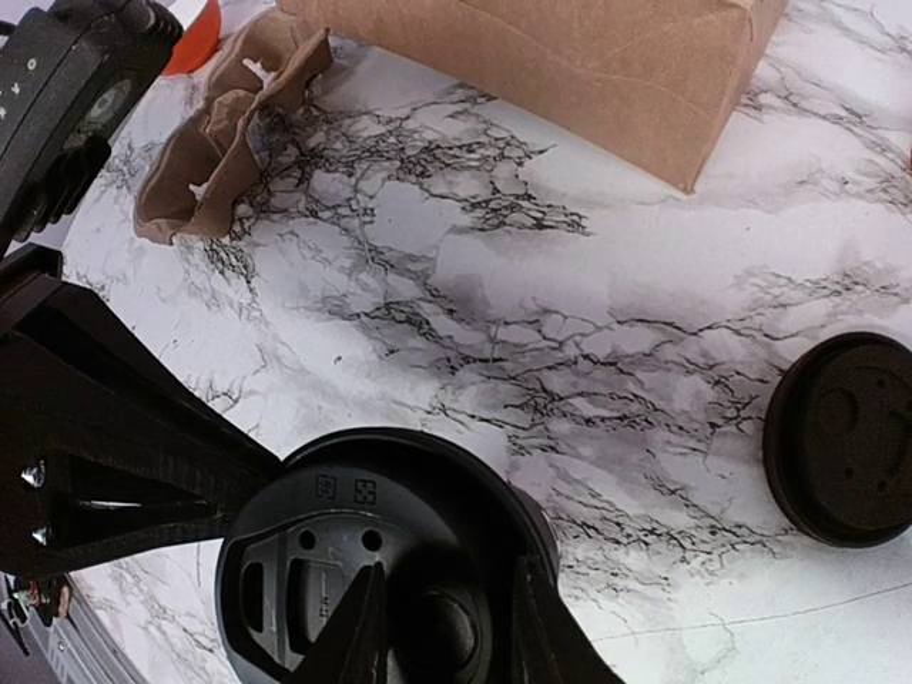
Placing a thin print of this photo face up on a lightbox and looking down, which side would the black lid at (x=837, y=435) appear on: left or right?
=> right
If they were matching objects, which would take up more pixels in this wrist-camera shot, the marble or the black lid?
=> the black lid
Sideways bump of the black lid with the gripper: leading edge is left or right, camera view?
=> right
When handing tools across in bottom-to-top image order, which of the marble or the black lid passes over first?
=> the black lid
With y measured upward from the image's bottom edge, is the y of the black lid less than the y of the marble?
=> yes
Suppose a laser rangefinder on the camera measures both. Which reflection returns sooner, the marble or the black lid?
=> the black lid
